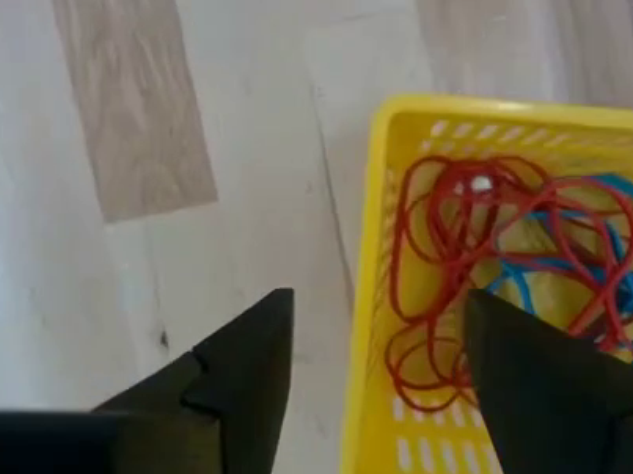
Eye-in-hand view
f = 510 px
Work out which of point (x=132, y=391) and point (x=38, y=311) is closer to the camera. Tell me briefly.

Point (x=132, y=391), it seems.

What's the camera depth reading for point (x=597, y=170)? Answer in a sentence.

That's 0.180 m.

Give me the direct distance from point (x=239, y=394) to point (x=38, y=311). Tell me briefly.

0.172 m or so.

